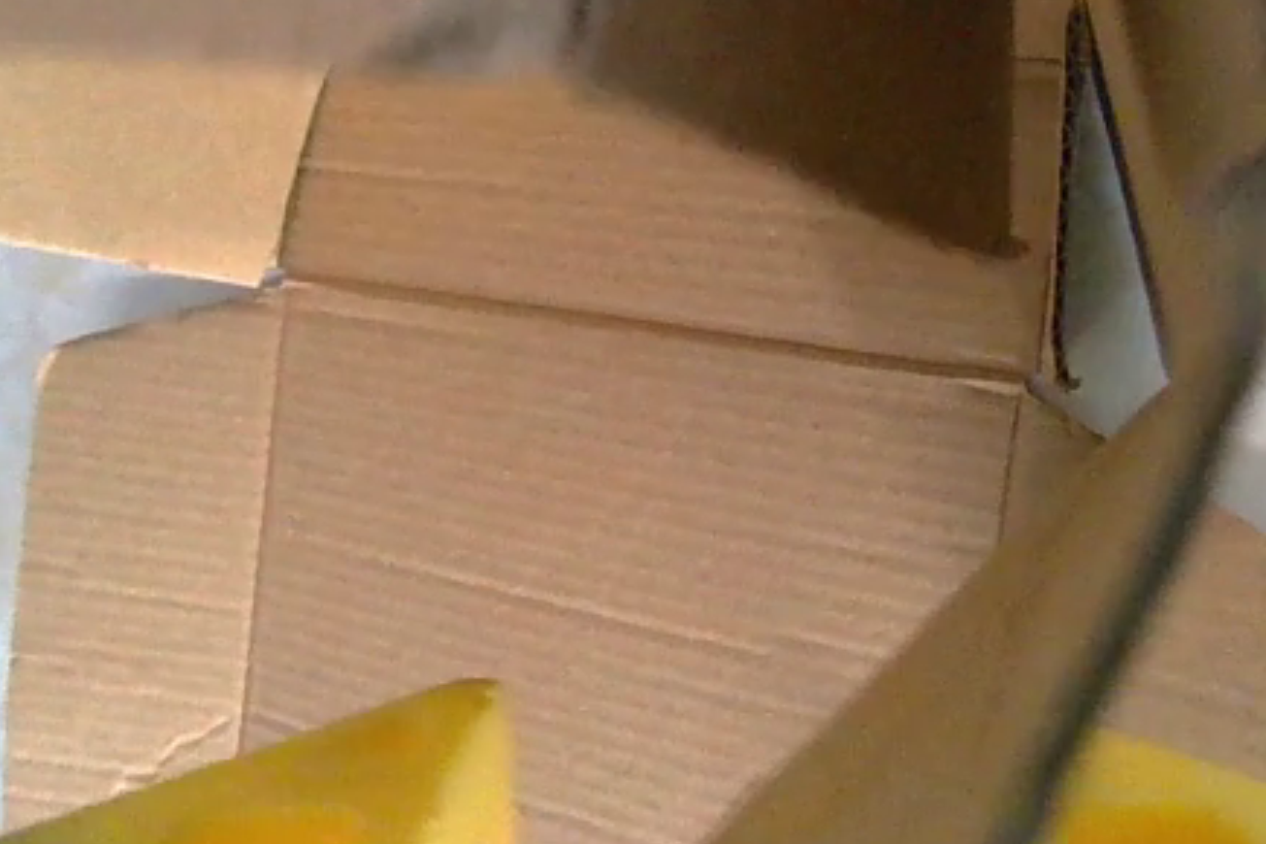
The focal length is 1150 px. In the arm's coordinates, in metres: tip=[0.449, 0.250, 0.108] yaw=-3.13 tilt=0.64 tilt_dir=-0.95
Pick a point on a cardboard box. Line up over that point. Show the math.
Cardboard box: pixel (595, 411)
Where the gripper would land: (930, 563)
Offset right in the picture ≈ -0.057 m
Offset up in the picture ≈ 0.023 m
Picture right, in the arm's axes = (cos(yaw), sin(yaw)) = (cos(-3.13), sin(-3.13)) = (-1.000, -0.012)
Picture up, in the arm's axes = (-sin(yaw), cos(yaw)) = (0.012, -1.000)
Move = offset right · picture right + offset up · picture up = -0.057 · (-1.000, -0.012) + 0.023 · (0.012, -1.000) = (0.057, -0.022) m
Target = tip + move = (0.449, 0.250) + (0.057, -0.022) = (0.506, 0.228) m
Distance to move = √(0.057² + (-0.022)²) = 0.061 m
Lined up before moving (within 0.02 m)? 0.061 ≥ 0.02, so no
